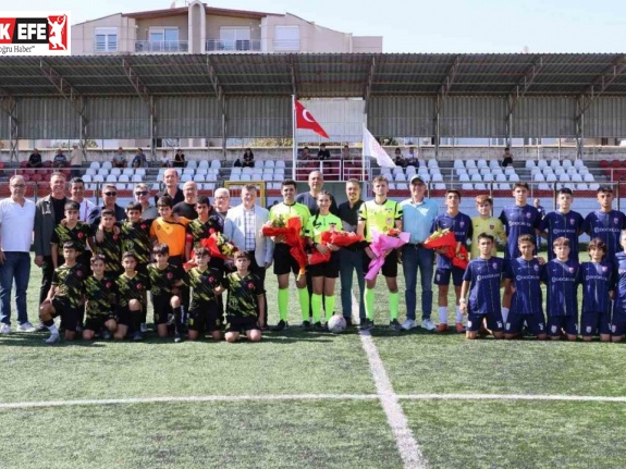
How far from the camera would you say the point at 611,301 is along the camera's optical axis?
8.49m

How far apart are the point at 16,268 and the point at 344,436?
5.34 m

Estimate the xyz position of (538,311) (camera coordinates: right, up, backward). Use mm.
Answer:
(2316, -794, -8473)

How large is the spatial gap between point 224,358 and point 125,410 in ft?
6.19

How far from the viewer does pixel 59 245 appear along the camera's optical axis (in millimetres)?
8789

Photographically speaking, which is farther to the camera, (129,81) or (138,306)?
(129,81)

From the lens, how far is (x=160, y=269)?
8604 millimetres

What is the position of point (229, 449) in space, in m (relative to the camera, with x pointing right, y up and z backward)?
(-0.48, -1.24, -4.72)

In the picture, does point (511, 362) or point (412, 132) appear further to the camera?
point (412, 132)

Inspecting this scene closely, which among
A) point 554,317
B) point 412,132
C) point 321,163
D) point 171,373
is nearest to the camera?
point 171,373

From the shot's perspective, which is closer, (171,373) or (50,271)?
(171,373)

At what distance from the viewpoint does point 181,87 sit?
2968 centimetres

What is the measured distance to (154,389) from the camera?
6259mm

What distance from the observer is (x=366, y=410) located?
5.56m

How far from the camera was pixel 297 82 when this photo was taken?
1131 inches

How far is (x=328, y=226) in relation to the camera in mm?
8822

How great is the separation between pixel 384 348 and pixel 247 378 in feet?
5.78

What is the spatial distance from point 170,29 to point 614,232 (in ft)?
166

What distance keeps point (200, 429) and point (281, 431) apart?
515 mm

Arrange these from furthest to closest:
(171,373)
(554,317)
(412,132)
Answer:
(412,132) > (554,317) > (171,373)

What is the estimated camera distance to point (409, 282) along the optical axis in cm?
905

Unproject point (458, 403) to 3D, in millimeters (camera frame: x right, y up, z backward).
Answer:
(1023, -1184, -5779)

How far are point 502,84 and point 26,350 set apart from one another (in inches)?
947
